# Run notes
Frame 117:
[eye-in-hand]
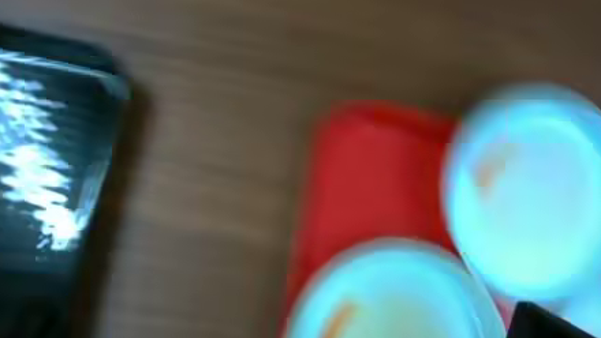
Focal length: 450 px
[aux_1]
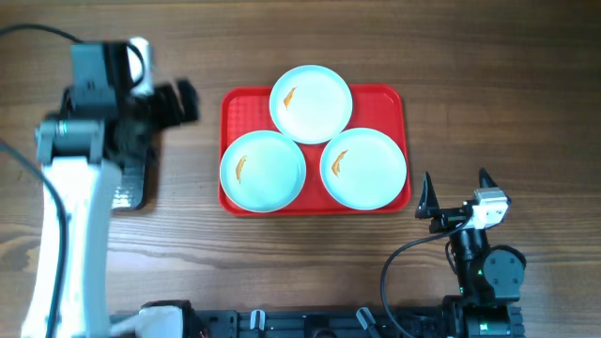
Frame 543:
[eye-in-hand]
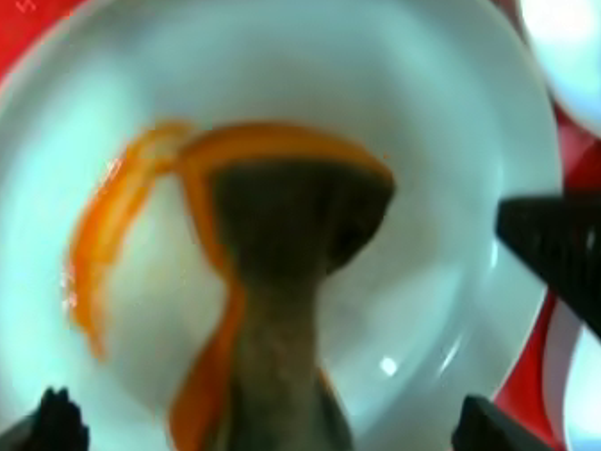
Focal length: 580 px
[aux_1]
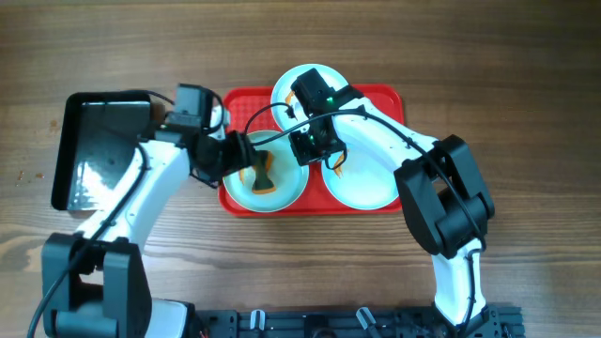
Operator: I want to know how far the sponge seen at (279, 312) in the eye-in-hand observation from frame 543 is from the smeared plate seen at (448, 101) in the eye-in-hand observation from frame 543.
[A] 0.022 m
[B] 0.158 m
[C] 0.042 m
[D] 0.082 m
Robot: D
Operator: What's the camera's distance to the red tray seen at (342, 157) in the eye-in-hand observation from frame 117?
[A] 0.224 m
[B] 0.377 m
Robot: B
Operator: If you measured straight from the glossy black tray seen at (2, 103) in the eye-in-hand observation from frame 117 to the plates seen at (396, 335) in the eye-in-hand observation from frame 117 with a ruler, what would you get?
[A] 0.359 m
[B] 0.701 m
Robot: A
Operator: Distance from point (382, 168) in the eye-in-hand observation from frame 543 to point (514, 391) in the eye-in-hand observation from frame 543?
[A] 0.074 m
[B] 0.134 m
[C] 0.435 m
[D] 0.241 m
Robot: B
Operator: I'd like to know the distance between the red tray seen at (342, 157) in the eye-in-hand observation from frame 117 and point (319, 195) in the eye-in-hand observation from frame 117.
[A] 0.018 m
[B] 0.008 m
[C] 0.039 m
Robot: C
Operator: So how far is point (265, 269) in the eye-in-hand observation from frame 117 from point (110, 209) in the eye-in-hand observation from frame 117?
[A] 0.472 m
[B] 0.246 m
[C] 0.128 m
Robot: C
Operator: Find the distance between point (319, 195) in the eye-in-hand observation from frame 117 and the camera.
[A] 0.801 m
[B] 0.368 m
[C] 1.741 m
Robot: B
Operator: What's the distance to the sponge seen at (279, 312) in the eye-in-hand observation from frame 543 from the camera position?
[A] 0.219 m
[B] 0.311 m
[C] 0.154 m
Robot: C
